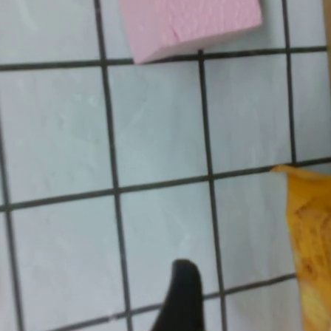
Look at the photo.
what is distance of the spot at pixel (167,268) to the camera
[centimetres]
25.2
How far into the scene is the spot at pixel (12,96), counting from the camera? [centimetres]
21.6
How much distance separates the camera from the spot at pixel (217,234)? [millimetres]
262
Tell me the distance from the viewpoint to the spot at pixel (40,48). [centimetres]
21.9
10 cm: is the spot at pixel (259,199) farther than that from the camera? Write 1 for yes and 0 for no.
1
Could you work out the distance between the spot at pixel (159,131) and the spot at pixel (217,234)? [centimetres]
7.0
